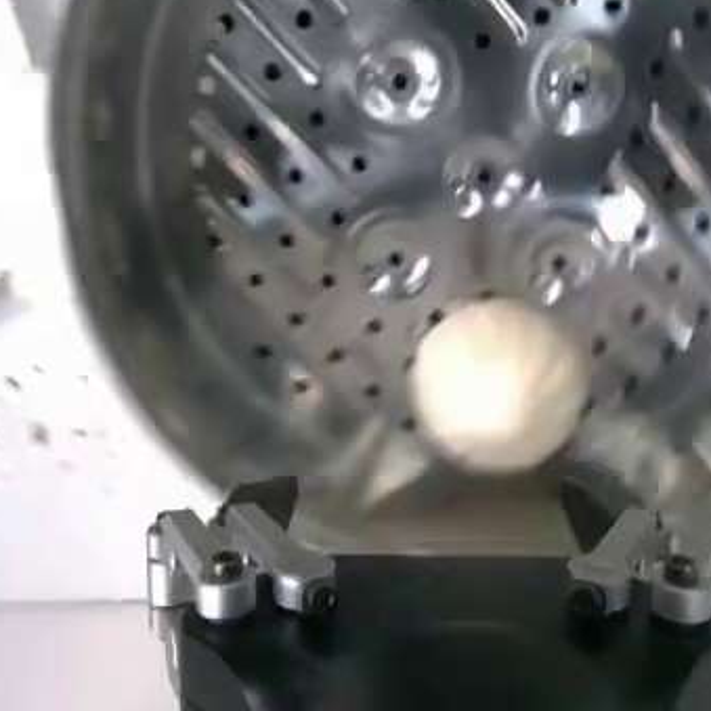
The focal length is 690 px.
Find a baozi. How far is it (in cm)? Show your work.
Position in the image: (496, 380)
Edge pixels: (441, 322), (557, 450)
Apparent size = sqrt((557 - 441)^2 + (450 - 322)^2) = 173 px
Real size ≈ 7.6 cm
Distance = focal length * real size / apparent size = 690 * 7.6 / 173 = 30.3 cm
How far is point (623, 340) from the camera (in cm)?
32.7
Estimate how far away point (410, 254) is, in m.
0.312
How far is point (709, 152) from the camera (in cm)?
30.3
